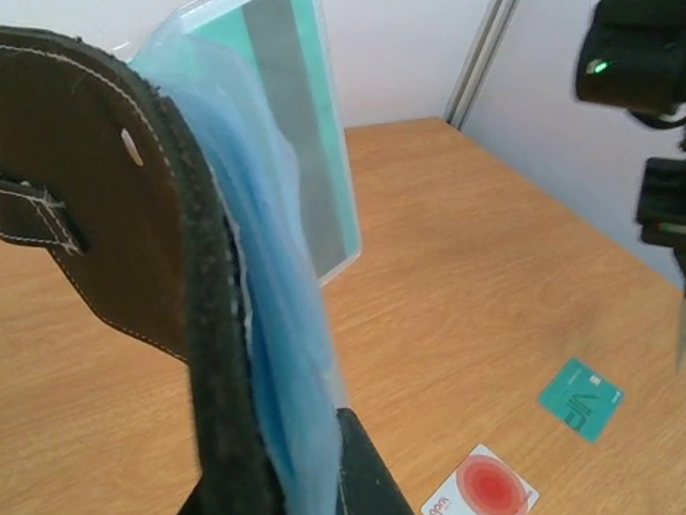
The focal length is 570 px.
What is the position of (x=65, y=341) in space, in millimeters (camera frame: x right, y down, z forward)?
(-213, 65, 423)

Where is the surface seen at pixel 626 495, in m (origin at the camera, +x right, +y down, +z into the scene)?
(0.217, 0.182, 0.463)

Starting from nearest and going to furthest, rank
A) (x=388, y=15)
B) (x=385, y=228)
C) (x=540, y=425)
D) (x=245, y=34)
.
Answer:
(x=245, y=34) < (x=540, y=425) < (x=385, y=228) < (x=388, y=15)

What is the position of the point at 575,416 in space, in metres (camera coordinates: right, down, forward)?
(0.198, 0.136, 0.512)

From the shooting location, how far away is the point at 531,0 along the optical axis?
82.1cm

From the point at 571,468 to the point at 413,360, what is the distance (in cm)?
14.6

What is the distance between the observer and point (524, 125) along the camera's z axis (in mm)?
874

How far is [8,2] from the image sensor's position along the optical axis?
45.7 cm

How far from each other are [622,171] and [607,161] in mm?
24

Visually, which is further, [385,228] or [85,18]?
[385,228]

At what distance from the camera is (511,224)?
2.419ft

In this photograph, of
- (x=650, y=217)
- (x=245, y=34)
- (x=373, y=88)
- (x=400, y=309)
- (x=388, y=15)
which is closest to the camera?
(x=245, y=34)

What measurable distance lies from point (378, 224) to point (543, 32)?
1.327 ft

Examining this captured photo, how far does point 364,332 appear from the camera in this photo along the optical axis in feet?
1.70

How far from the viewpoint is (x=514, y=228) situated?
0.73 meters

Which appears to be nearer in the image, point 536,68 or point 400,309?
point 400,309

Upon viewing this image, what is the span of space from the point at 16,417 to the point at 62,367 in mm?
47

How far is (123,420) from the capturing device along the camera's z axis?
0.39 m

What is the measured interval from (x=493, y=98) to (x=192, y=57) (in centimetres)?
86.9

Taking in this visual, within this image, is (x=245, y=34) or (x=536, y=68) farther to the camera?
(x=536, y=68)

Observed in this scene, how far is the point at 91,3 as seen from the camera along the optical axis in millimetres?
501

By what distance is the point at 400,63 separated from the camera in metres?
0.81

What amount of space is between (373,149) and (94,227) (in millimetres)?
697
